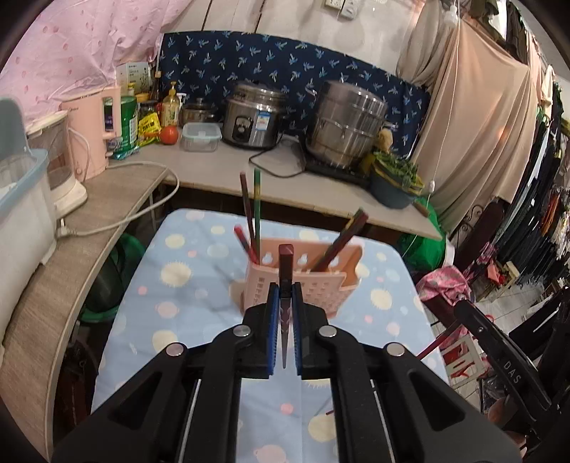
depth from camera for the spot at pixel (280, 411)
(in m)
0.248 m
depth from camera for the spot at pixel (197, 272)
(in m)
0.409 m
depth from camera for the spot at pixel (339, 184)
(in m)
0.822 m
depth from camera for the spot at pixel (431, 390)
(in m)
0.039 m
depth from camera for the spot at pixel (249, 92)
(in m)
0.692 m
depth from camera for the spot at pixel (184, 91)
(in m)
0.895 m
